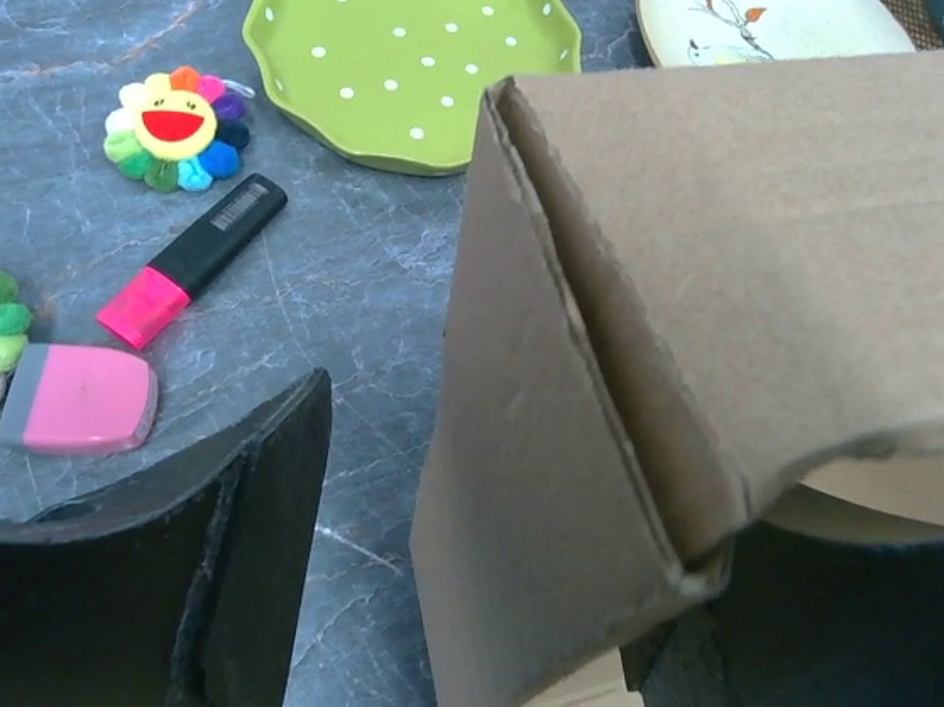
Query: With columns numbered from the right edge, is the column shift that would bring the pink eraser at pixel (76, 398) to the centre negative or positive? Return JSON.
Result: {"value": "negative"}
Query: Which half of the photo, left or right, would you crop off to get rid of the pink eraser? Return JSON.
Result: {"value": "left"}
